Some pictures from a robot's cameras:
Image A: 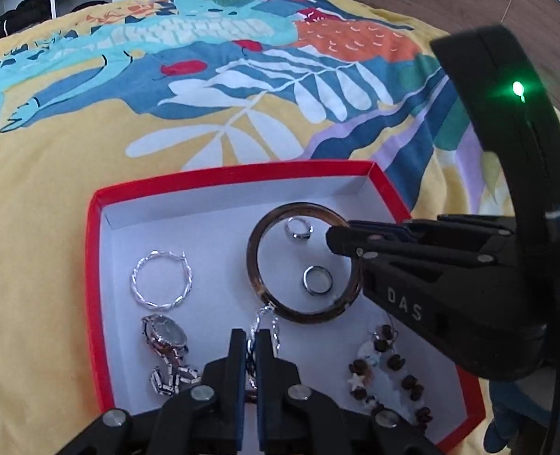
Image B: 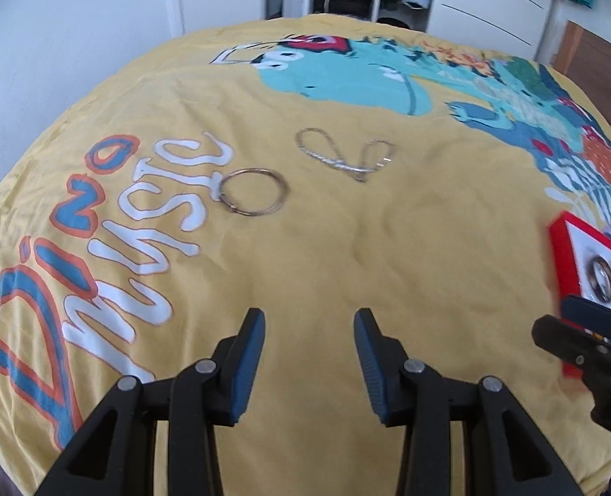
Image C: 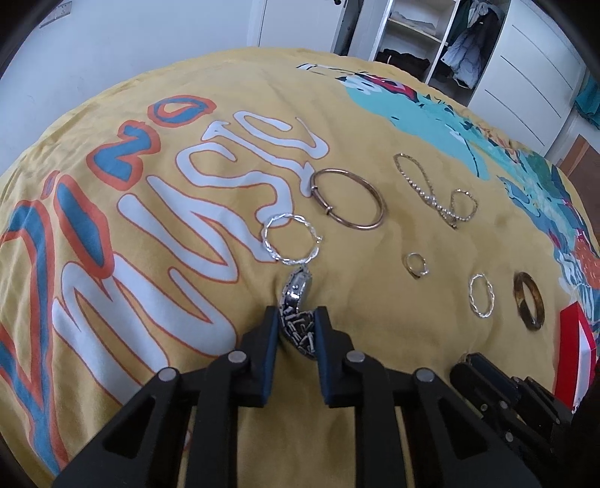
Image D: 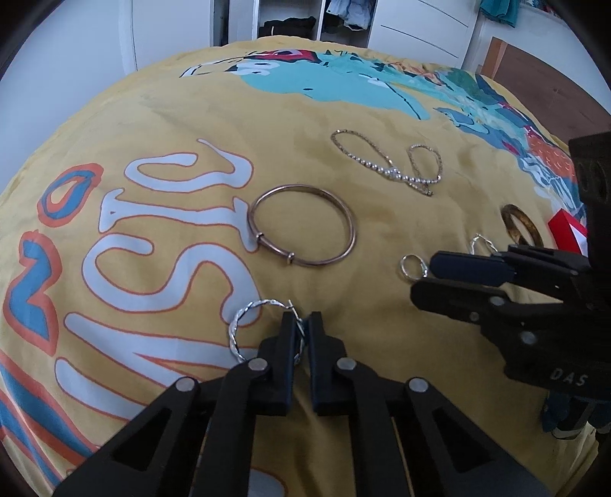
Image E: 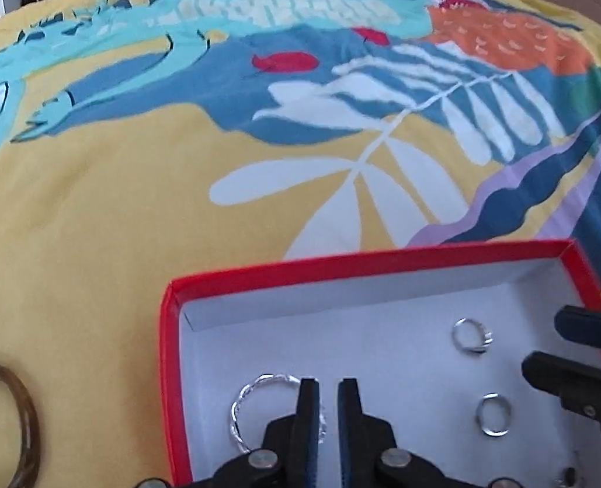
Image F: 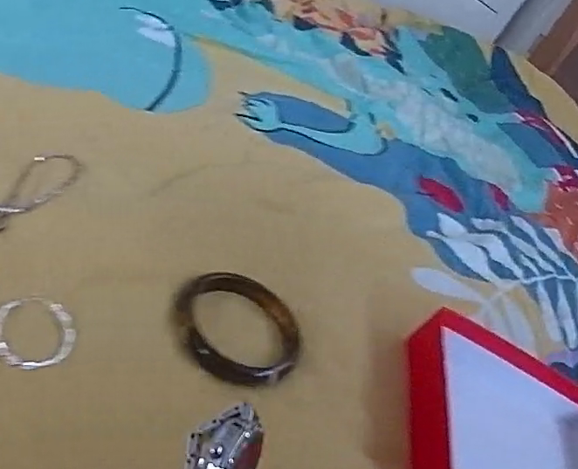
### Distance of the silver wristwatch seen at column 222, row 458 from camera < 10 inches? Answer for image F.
Yes

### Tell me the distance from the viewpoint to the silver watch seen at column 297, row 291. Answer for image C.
4.7 inches

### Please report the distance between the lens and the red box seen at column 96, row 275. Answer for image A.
5.0 inches

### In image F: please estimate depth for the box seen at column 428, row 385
12.3 inches

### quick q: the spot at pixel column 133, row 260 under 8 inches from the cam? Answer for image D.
Yes

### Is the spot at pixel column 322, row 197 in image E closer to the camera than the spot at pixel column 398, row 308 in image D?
No

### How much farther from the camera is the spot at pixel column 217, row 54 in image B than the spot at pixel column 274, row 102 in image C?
11.1 inches

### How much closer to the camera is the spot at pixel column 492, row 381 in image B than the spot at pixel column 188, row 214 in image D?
2.6 inches

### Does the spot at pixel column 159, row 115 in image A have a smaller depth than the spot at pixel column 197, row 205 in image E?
No

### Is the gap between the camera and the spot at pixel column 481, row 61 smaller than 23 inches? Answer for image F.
No

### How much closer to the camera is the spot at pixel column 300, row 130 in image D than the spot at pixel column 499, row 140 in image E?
2.7 inches

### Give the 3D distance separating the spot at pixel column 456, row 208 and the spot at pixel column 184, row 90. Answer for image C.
15.7 inches

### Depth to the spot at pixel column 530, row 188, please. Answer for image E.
9.2 inches

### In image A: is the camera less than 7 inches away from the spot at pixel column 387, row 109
No

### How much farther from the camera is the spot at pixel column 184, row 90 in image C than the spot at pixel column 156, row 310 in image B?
2.9 inches

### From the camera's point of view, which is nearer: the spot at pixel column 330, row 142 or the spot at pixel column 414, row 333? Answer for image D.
The spot at pixel column 414, row 333

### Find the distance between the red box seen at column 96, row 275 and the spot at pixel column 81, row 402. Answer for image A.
2.9 inches

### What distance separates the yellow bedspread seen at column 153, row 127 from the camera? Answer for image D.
7.1 inches

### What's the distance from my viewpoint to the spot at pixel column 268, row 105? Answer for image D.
8.8 inches

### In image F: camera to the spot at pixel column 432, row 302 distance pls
16.4 inches

